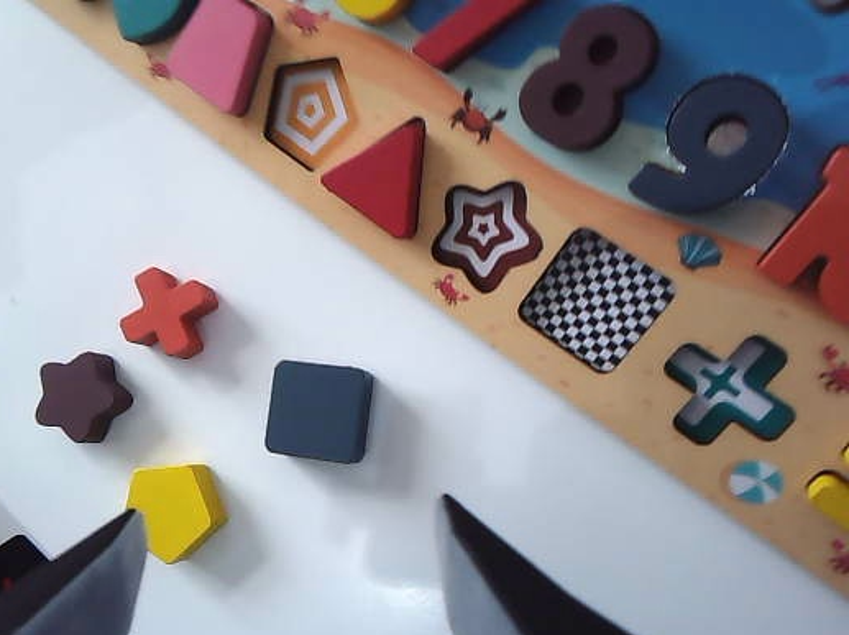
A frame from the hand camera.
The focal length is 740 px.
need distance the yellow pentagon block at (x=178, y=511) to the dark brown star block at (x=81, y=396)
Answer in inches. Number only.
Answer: 2.3
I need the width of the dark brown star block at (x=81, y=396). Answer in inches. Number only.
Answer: 1.3
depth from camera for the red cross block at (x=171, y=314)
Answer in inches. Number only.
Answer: 10.7
